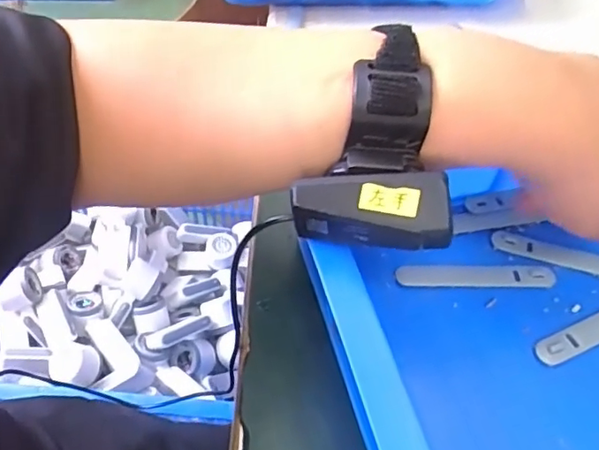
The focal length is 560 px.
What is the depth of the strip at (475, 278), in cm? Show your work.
Opposite edges: (395, 276), (555, 278)
True size ≈ 10.1 cm
Size in the image = √((555 - 395)² + (278 - 276)²) = 160 px
Depth = focal length × true size / size in the image = 560 × 10.1 / 160 = 35.4 cm
